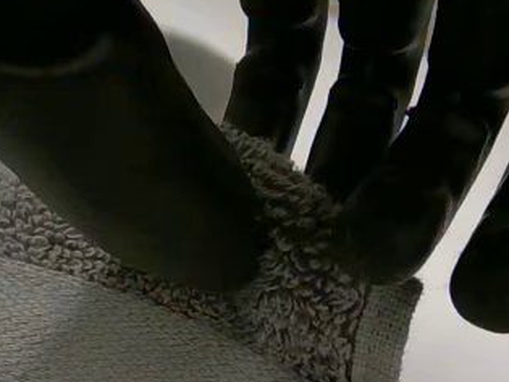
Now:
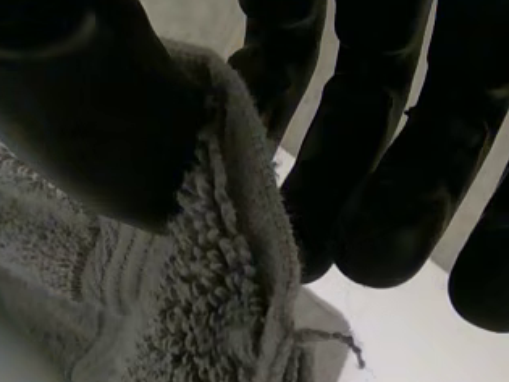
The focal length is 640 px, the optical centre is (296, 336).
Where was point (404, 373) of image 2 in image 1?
out of view
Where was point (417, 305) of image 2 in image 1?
out of view
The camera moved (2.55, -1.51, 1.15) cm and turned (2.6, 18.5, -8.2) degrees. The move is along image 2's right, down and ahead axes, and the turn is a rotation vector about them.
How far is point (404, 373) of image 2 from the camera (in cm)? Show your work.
Match in image 1: out of view, so can't triangulate
Estimated depth ≈ 44.8 cm
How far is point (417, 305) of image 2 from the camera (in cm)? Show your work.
Match in image 1: out of view, so can't triangulate
Estimated depth ≈ 56.1 cm
